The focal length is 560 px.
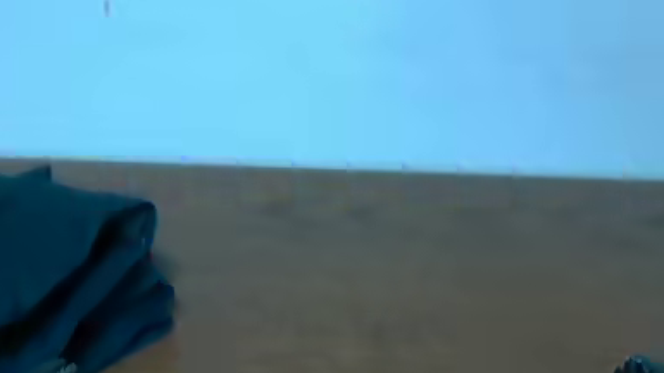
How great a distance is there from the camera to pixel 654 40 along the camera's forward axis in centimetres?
58.3

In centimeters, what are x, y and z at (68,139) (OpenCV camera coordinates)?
(-28.8, -5.2, 61.9)

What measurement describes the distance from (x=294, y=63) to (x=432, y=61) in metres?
0.145

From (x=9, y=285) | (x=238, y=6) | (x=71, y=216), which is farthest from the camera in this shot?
(x=238, y=6)

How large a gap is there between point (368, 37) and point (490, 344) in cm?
33.2

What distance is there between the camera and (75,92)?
1.960 ft

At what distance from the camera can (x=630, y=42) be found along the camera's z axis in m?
0.583

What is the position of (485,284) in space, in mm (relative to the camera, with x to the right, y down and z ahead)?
(125, 79, 450)

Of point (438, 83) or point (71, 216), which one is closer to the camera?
point (71, 216)

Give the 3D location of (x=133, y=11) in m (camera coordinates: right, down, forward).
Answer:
(-0.197, -0.174, 0.563)

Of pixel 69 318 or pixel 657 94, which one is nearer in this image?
pixel 69 318

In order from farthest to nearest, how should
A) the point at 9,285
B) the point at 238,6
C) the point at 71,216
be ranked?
the point at 238,6 → the point at 71,216 → the point at 9,285

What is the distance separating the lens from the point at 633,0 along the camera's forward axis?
22.23 inches

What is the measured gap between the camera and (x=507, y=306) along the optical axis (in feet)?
1.396

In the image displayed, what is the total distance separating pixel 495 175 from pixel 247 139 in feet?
0.942

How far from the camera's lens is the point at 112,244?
1.201 feet

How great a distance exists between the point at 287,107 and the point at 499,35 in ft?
0.772

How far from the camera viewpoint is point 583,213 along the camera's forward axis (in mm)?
571

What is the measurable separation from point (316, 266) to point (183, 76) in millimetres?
263

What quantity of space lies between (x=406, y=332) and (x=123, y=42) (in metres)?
0.406

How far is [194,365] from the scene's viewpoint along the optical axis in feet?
1.171

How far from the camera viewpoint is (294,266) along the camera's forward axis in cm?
46.1

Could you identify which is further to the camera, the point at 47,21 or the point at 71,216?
the point at 47,21
